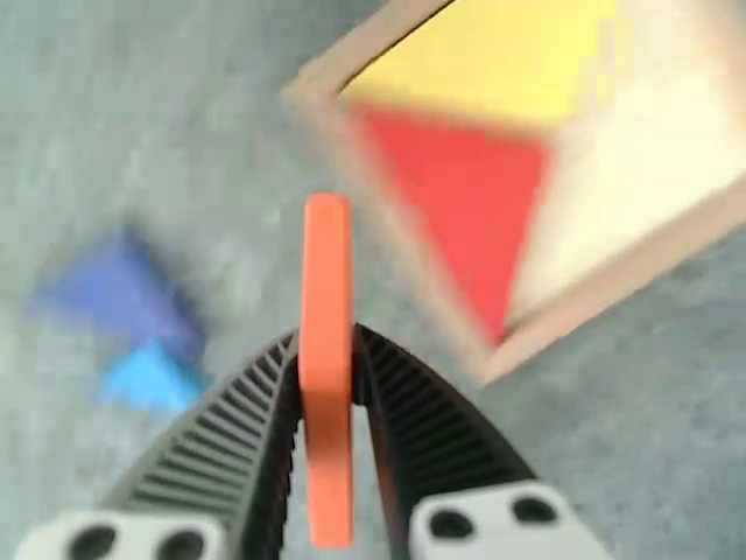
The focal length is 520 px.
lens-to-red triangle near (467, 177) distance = 159 millimetres.
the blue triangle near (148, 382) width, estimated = 32 millimetres.
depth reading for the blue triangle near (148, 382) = 187 millimetres.
